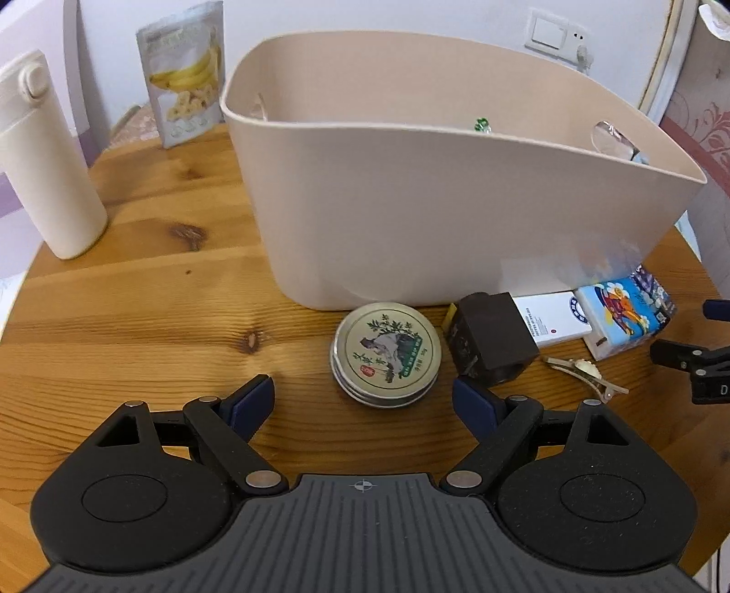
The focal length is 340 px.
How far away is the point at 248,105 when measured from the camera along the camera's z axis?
0.535 feet

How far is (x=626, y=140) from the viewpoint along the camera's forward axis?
204 mm

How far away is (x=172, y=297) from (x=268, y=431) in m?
0.11

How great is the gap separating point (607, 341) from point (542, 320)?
0.05 m

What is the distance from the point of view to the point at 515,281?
17.8cm

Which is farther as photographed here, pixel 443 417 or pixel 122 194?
pixel 122 194

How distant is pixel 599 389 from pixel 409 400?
0.391ft

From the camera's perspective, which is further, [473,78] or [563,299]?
[473,78]

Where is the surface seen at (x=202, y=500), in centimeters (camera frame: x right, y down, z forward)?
(-3.0, 3.8, 5.0)

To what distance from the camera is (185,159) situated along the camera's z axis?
0.978 feet

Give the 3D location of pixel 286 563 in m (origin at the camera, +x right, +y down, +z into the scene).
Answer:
(-0.012, 0.041, 0.039)

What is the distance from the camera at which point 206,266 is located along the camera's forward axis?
21.4 cm

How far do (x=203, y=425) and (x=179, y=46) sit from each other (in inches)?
14.35

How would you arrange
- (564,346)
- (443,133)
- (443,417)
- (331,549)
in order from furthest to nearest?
(564,346) > (443,417) > (443,133) > (331,549)

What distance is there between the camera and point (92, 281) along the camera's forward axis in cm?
20.1

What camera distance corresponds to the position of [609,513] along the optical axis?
0.04 metres

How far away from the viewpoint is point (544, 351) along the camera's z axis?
186 mm

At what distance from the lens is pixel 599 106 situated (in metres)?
0.22

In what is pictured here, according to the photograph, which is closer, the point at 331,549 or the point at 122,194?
the point at 331,549

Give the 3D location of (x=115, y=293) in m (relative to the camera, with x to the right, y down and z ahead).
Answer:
(-0.178, -0.003, 0.196)

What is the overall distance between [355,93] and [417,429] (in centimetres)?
26.2

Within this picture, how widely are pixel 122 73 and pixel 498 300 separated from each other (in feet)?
2.20

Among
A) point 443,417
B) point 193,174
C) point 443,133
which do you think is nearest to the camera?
point 443,133
